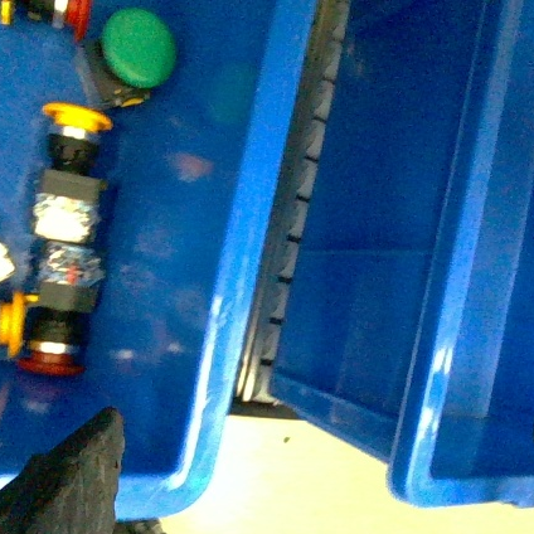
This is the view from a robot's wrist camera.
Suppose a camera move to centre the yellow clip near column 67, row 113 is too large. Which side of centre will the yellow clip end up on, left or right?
right
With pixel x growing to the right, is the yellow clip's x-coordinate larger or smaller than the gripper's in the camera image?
smaller
